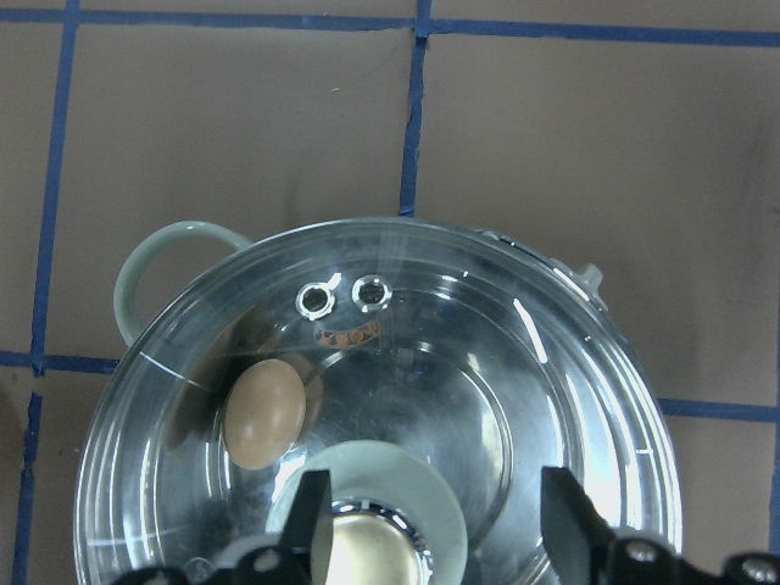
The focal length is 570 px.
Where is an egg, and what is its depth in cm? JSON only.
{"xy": [266, 399], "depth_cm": 29.2}
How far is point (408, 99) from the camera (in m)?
0.375
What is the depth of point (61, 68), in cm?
39.2
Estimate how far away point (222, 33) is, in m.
0.385
